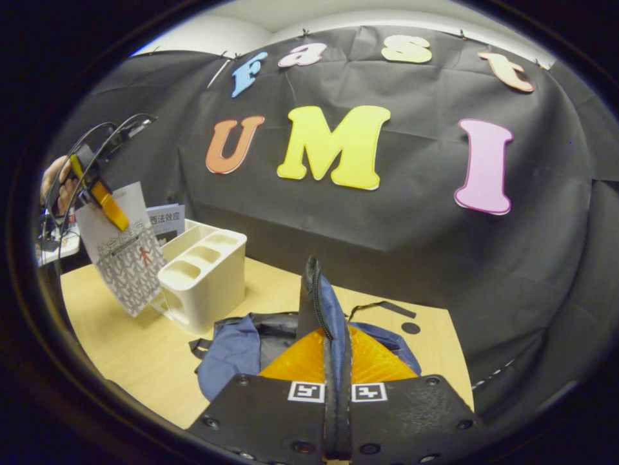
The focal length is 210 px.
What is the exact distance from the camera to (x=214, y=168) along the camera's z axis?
2.926ft

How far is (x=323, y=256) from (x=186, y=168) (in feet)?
3.213

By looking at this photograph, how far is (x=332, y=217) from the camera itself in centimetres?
63.5

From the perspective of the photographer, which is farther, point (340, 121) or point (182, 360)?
point (340, 121)

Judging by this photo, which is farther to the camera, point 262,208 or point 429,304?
point 262,208

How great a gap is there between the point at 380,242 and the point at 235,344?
0.466 m

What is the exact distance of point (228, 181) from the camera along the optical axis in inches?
33.26

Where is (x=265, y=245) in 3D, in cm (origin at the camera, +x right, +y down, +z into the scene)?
(-16.3, 5.2, 78.0)

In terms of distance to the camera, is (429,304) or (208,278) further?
(429,304)

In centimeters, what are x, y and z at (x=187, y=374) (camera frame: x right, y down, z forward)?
(-24.2, 28.1, 25.0)

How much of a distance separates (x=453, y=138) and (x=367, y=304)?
60.2 centimetres

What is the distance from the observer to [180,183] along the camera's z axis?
1.055m

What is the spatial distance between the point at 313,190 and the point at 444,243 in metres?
0.433

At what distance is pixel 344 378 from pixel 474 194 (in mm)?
546

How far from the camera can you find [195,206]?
3.209 ft

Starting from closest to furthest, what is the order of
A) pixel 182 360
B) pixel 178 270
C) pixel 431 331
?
pixel 182 360 < pixel 178 270 < pixel 431 331

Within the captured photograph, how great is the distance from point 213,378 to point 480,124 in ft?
2.839

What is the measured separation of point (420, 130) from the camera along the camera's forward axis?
469 mm

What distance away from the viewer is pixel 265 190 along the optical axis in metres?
0.754

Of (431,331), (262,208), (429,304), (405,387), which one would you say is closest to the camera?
(405,387)

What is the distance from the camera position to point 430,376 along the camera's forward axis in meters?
0.056

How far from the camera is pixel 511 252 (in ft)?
1.230

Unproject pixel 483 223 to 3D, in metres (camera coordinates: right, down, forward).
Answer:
(0.442, -0.041, 0.409)
